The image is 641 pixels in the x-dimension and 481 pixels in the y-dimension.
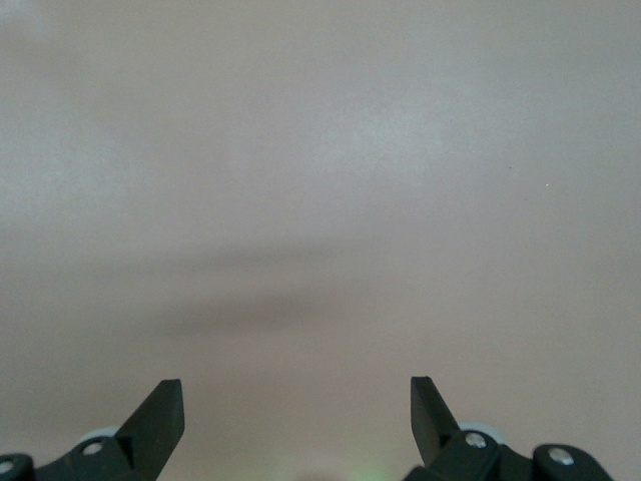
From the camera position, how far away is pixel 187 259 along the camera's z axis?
2.127ft

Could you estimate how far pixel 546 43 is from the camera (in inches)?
22.65

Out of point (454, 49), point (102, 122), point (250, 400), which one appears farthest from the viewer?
point (250, 400)

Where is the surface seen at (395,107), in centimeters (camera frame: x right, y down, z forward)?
(11.1, -20.8, 59.8)

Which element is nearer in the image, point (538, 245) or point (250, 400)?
point (538, 245)

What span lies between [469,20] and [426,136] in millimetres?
179

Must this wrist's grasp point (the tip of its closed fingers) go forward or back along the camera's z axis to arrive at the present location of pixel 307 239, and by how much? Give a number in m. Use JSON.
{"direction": "forward", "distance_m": 0.471}

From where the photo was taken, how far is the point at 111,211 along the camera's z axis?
64.1cm

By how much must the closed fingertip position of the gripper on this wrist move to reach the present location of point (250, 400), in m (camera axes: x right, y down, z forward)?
(-0.117, 0.220, 0.518)

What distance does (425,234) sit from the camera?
0.626 metres

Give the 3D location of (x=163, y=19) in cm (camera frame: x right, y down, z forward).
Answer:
(-24.6, -34.3, 59.2)

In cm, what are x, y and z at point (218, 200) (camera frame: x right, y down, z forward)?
(-17.0, -6.7, 63.1)

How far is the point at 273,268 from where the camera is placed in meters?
0.645

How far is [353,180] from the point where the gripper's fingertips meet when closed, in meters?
0.484

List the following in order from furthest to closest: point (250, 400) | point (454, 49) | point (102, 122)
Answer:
point (250, 400), point (102, 122), point (454, 49)

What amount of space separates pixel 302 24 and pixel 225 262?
392mm

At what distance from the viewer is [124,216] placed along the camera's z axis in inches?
25.26

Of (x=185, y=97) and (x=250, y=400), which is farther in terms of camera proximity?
(x=250, y=400)

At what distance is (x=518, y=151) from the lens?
0.600 meters

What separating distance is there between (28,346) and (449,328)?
737 millimetres

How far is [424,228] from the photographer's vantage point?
62.4cm

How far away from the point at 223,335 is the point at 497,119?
566 mm

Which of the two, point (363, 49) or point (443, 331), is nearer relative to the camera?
point (363, 49)

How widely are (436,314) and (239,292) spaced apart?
33.0 centimetres

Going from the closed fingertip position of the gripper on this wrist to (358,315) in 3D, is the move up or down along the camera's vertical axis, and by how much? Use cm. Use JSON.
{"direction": "down", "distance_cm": 6.3}

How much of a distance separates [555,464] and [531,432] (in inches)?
27.90

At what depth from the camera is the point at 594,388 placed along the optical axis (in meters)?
0.652
